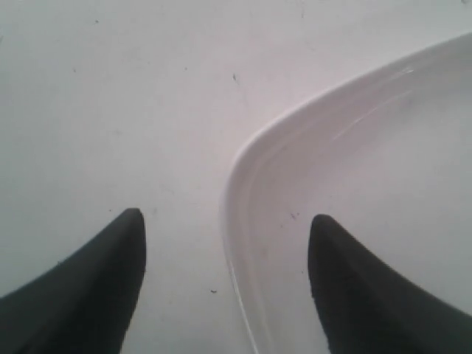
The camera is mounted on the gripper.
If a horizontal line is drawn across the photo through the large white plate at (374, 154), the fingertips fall below it.
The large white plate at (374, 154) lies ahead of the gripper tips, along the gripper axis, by 8 cm.
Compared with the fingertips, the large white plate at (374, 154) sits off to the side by 8 cm to the right.
